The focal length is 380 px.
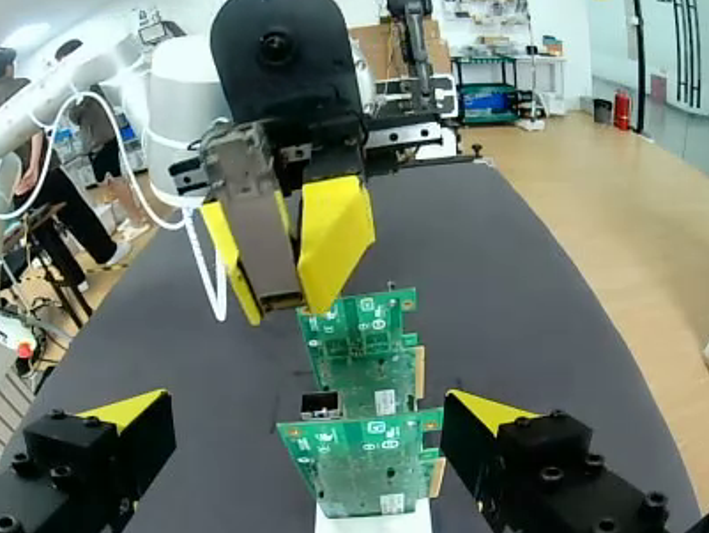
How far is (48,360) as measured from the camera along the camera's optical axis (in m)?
1.378

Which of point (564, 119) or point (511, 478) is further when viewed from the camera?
point (564, 119)

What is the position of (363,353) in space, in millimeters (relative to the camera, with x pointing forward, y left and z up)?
(214, -6, -50)

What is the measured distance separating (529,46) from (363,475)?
4322 mm

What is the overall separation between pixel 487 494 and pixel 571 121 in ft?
14.290

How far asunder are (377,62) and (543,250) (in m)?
3.274

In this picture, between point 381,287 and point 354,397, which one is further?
point 381,287

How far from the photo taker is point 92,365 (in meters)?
0.378

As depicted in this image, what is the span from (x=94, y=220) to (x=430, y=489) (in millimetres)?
2645

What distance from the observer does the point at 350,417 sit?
25.2 cm

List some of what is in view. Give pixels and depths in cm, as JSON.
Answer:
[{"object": "circuit boards", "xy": [361, 464], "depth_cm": 15.1}, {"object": "optical module", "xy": [253, 199], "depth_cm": 8.6}]

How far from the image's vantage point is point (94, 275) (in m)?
2.220

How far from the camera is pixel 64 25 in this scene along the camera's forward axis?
2839 mm

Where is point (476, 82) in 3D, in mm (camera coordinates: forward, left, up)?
(3459, -1322, 1927)

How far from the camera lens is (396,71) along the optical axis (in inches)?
120.91

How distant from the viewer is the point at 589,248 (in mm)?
1602

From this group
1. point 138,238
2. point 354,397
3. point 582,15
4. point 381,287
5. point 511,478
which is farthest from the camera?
point 582,15

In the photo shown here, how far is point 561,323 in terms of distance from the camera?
1.108 feet
